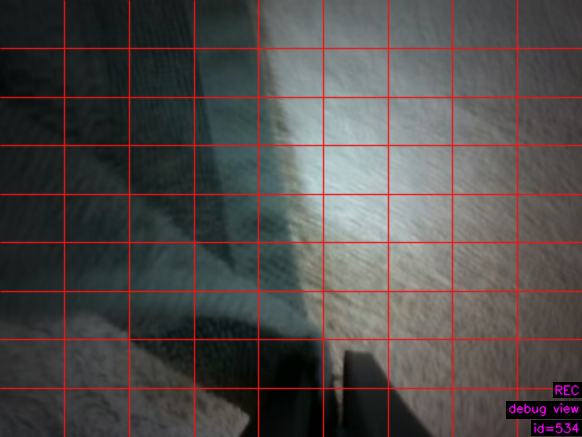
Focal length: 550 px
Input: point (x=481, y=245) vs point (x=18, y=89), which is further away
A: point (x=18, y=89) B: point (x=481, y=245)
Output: B
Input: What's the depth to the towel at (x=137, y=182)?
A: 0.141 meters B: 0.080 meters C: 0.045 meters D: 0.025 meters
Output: A
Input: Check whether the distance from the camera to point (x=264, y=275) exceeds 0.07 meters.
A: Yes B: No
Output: A
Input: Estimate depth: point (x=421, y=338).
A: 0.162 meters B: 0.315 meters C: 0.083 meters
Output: A
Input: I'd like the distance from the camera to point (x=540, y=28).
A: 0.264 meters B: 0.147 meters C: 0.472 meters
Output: B
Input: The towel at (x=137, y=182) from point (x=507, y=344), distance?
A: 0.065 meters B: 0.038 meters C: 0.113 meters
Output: C
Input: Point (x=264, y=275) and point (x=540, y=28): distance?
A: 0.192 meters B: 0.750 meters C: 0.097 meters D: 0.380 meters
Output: C
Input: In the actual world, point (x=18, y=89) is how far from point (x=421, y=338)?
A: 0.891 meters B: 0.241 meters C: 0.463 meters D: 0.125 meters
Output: D
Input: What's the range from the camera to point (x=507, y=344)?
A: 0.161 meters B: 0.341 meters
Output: A
